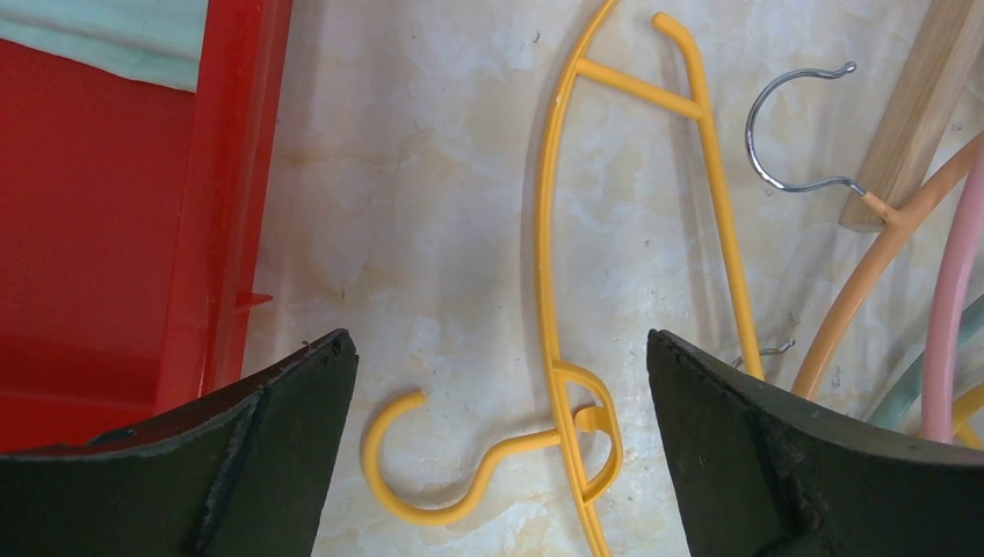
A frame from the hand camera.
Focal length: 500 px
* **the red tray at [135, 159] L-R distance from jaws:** 14.9 centimeters to the left
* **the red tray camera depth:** 20.2 centimeters
